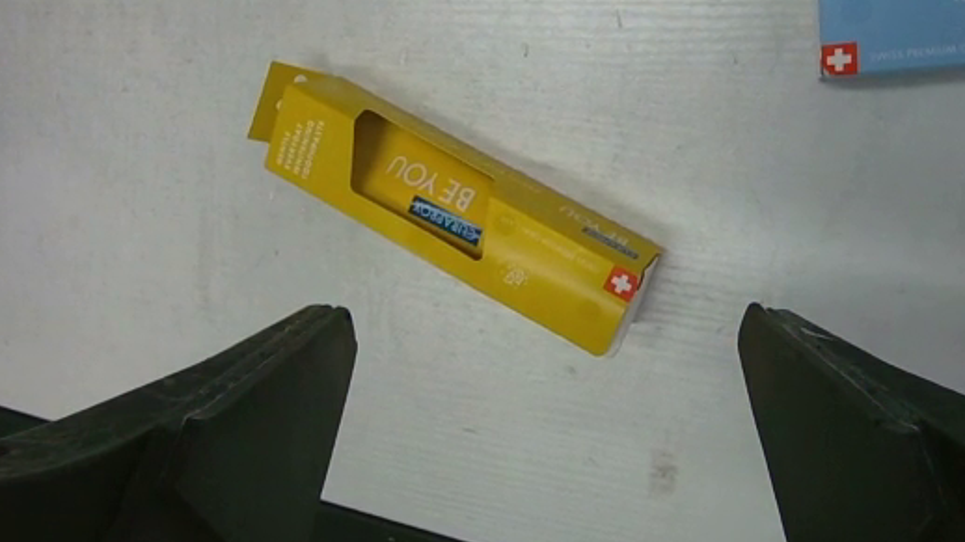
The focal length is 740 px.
Relative to the line the gripper points along, is the yellow carton at <548, 257> at most 40 millimeters off? Return a boolean.
False
Would the fingertips stop short of being level with the yellow carton at <548, 257> if the gripper moved 36 millimeters the way it points? Return a boolean.
True
